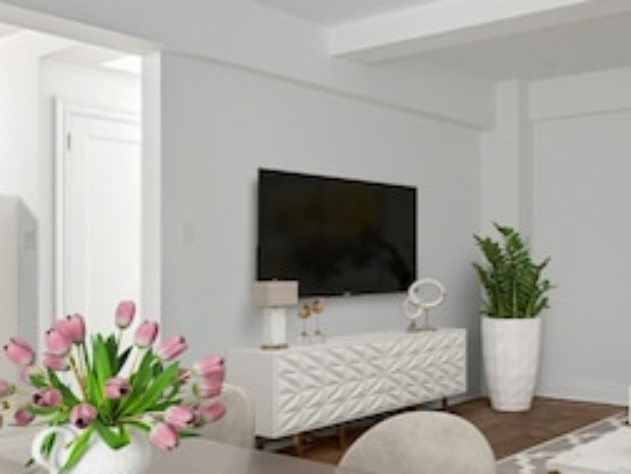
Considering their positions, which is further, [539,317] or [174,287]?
[539,317]

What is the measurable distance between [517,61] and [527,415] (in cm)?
270

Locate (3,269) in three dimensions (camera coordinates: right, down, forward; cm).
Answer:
(-200, 22, 590)

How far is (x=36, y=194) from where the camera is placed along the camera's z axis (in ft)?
19.5

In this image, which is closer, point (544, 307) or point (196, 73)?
point (196, 73)

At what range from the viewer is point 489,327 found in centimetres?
659

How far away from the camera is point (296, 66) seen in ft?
18.4

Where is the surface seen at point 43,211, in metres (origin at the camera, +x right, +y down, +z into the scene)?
(-1.75, -0.15, 5.93)

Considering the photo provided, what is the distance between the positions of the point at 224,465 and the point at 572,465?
6.03ft

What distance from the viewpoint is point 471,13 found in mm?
5026

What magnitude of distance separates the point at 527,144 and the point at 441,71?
1070 millimetres

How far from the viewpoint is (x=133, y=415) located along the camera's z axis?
1.71m

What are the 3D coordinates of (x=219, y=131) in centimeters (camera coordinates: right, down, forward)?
(-55, -62, 528)

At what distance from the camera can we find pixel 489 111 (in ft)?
24.1

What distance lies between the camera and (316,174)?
5.96 meters

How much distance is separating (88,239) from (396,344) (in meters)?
2.27

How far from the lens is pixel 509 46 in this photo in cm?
614

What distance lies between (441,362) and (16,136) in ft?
10.9

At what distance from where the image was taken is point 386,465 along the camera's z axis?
215 centimetres

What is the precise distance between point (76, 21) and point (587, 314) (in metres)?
4.55
